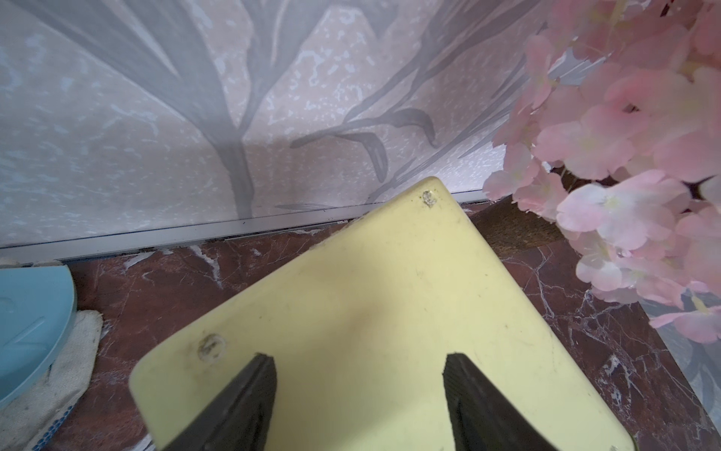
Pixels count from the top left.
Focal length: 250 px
Prompt: how far do I still have to push forward to be even with the white cloth located at (61, 386)
Use a full sentence.
Response: The axial distance from the jaws to the white cloth located at (61, 386) is 8.3 cm.

Prompt: does the tool need to go right to center on the white cloth located at (61, 386)
(Y/N)
Response: N.

Prompt: To center the gripper's aim on the white cloth located at (61, 386), which vertical direction in the camera picture? Use a full sentence.
Response: To line up on the white cloth located at (61, 386), the camera view shows the gripper should go down.

